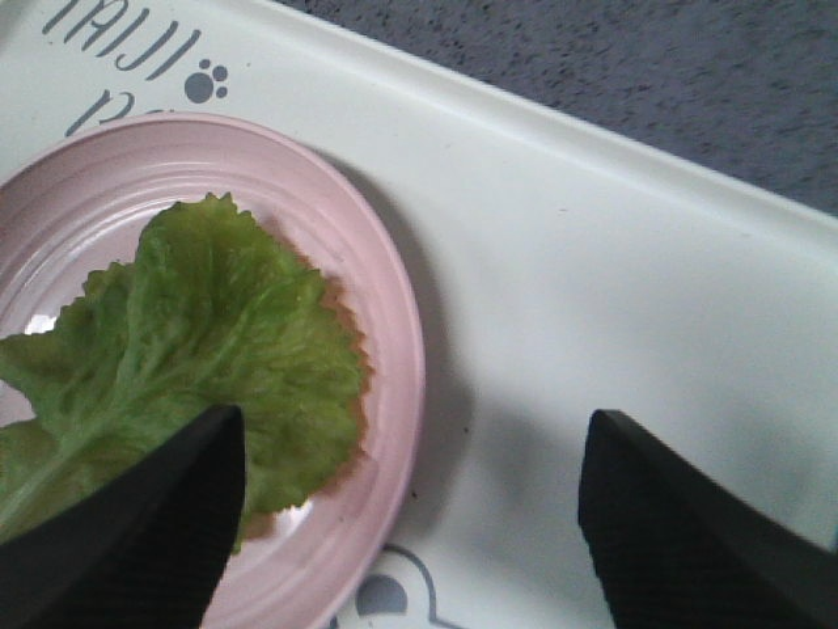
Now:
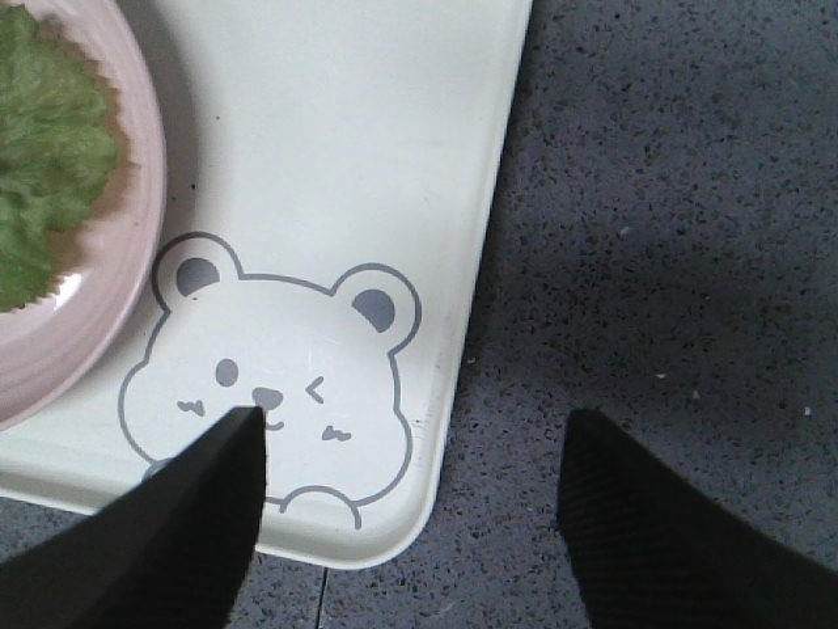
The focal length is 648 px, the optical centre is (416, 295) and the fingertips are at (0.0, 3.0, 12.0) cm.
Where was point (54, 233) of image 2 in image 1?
[259, 516]
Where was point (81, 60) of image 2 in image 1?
[350, 332]
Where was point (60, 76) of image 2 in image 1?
[326, 347]
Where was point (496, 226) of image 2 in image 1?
out of view
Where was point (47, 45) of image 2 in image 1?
[327, 314]
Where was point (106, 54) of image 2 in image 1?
[376, 331]
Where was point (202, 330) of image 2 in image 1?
out of view
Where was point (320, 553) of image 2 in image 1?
out of view
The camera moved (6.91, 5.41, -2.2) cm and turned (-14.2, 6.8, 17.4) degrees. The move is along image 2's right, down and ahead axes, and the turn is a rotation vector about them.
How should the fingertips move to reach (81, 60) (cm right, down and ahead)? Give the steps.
Same point in image 1: (350, 332)
Lens distortion: small
With the camera's turn undone = (350, 332) rotated by (14.2, -6.8, -17.4) degrees = (260, 202)
Parallax in x = 260 - 81 = 179 px
Pixels from centre = 260 - 416 = -156 px
Depth = (focal length · move right - pixels from centre · move ahead) / parallax = (648 · 6.91 - (-156) · (-2.2)) / 179 = (4477.68 - 343.2) / 179 = 4134.48 / 179 = 23.1 cm
Right of the camera ≈ -11.8 cm
Down from the camera ≈ -8.3 cm
Offset = (right, down, depth) - fingertips = (-11.8, -8.3, 23.1) - (0.0, 3.0, 12.0) = (-11.8, -11.3, 11.1) cm
Is that point where the fingertips would close? no
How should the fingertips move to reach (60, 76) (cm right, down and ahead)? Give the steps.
Same point in image 1: (326, 347)
Lens distortion: small
With the camera's turn undone = (326, 347) rotated by (14.2, -6.8, -17.4) degrees = (242, 224)
Parallax in x = 242 - 60 = 182 px
Pixels from centre = 242 - 416 = -174 px
Depth = (focal length · move right - pixels from centre · move ahead) / parallax = (648 · 6.91 - (-174) · (-2.2)) / 182 = (4477.68 - 382.8) / 182 = 4094.88 / 182 = 22.5 cm
Right of the camera ≈ -12.2 cm
Down from the camera ≈ -7.5 cm
Offset = (right, down, depth) - fingertips = (-12.2, -7.5, 22.5) - (0.0, 3.0, 12.0) = (-12.2, -10.5, 10.5) cm
Is that point where the fingertips would close? no
